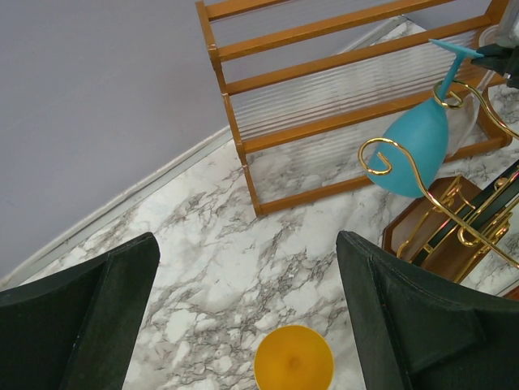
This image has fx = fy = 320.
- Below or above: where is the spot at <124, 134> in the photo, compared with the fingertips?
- In the photo, the spot at <124, 134> is above the fingertips.
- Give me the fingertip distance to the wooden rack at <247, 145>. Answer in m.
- 0.339 metres in a straight line.
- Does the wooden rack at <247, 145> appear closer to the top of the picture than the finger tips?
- Yes.
